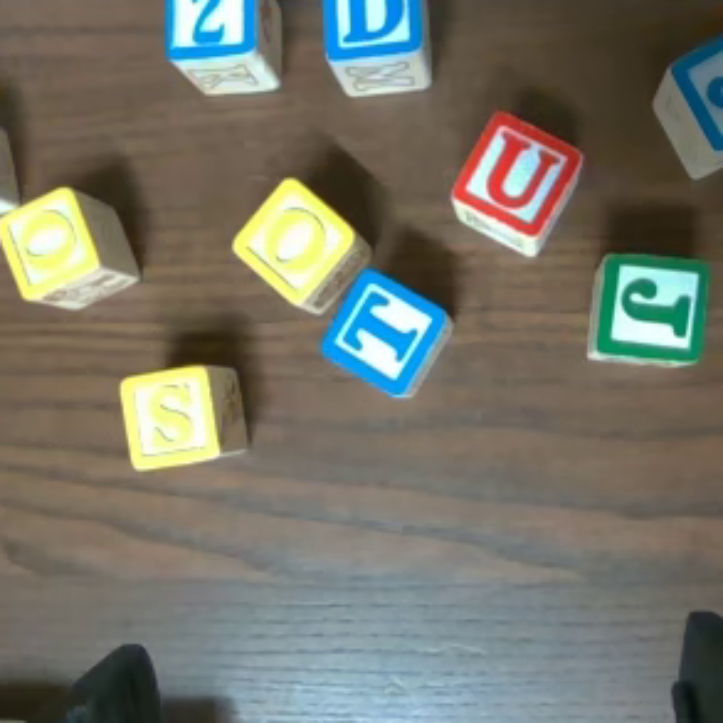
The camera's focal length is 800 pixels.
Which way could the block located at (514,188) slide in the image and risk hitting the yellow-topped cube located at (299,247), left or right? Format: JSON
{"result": "left"}
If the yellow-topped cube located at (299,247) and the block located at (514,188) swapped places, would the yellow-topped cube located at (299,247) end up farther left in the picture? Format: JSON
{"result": "no"}
